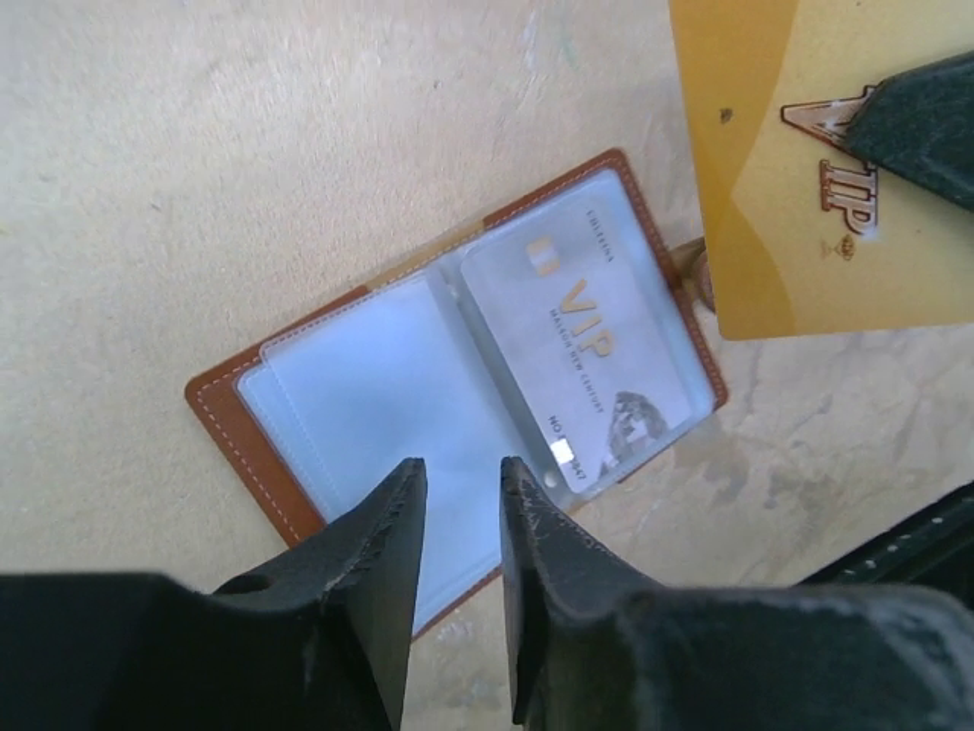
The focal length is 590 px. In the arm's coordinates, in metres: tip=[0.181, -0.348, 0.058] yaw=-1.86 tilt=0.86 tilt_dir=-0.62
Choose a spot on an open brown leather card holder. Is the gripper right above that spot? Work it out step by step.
Open brown leather card holder: at (352, 396)
Where the gripper would land: (426, 449)
Error right in the image ≈ -0.022 m
Error up in the image ≈ 0.017 m
Image right, in the arm's axes = (cos(yaw), sin(yaw)) = (cos(-1.86), sin(-1.86)) = (-0.285, -0.958)
Image up, in the arm's axes = (-sin(yaw), cos(yaw)) = (0.958, -0.285)
Move = error right × image right + error up × image up = -0.022 × (-0.285, -0.958) + 0.017 × (0.958, -0.285) = (0.023, 0.016) m
Target = tip + move = (0.181, -0.348) + (0.023, 0.016) = (0.204, -0.332) m
Distance to move = √(0.023² + 0.016²) = 0.028 m
Lined up (within 0.02 m)? 0.028 ≥ 0.02, so no
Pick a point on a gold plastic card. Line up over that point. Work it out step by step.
Gold plastic card: at (807, 169)
Where the gripper would land: (426, 449)
Error right in the image ≈ 0.053 m
Error up in the image ≈ 0.066 m
Image right, in the arm's axes = (cos(yaw), sin(yaw)) = (cos(-1.86), sin(-1.86)) = (-0.285, -0.958)
Image up, in the arm's axes = (-sin(yaw), cos(yaw)) = (0.958, -0.285)
Move = error right × image right + error up × image up = 0.053 × (-0.285, -0.958) + 0.066 × (0.958, -0.285) = (0.048, -0.070) m
Target = tip + move = (0.181, -0.348) + (0.048, -0.070) = (0.229, -0.418) m
Distance to move = √(0.048² + (-0.070)²) = 0.085 m
Lined up already (within 0.02 m)? 0.085 ≥ 0.02, so no
